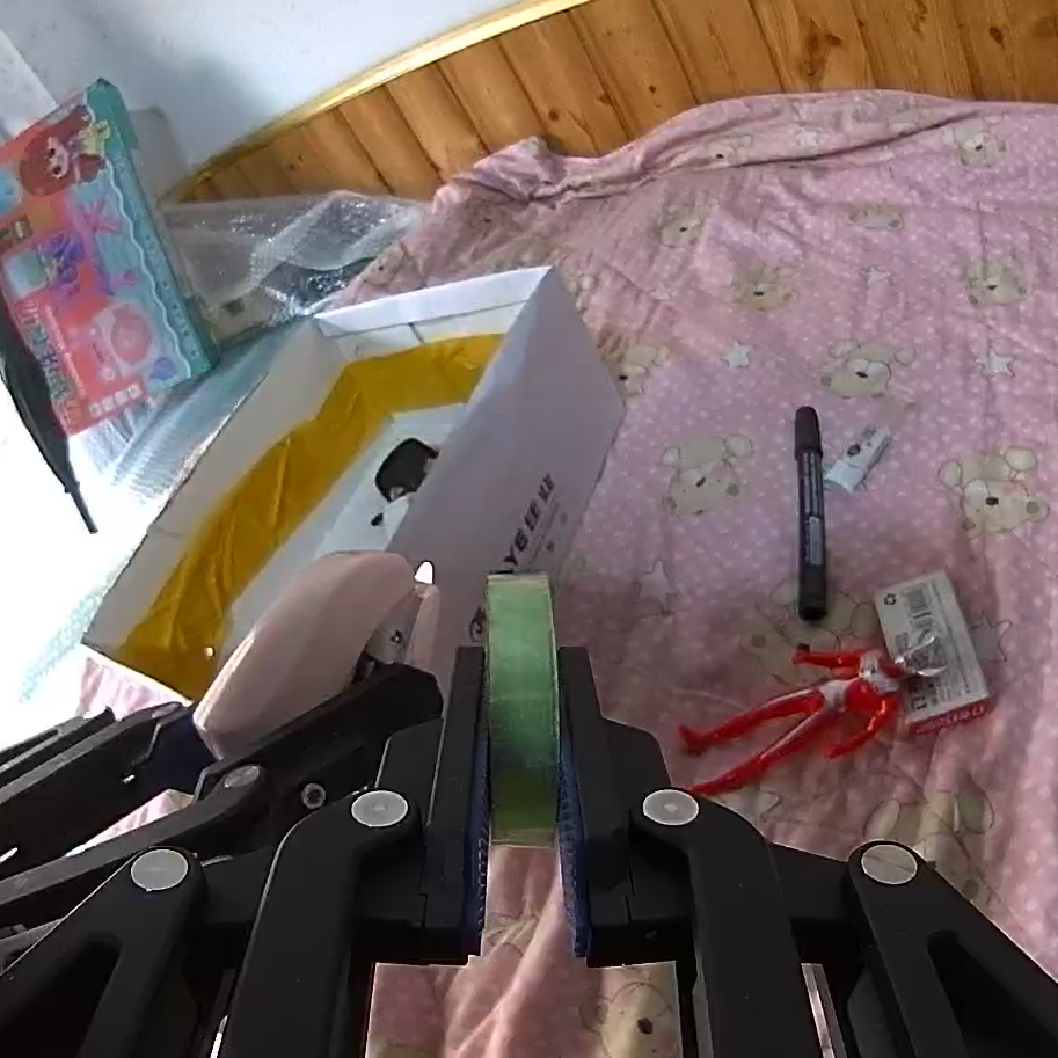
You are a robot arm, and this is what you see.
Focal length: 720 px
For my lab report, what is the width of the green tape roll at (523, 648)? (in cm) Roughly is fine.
I'd say 1 cm.
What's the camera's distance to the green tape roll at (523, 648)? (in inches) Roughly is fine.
4 in or so.
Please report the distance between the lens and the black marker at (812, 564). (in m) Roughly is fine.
I'd estimate 0.33 m.
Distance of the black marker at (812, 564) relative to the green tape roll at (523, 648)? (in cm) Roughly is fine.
About 26 cm, straight-line.
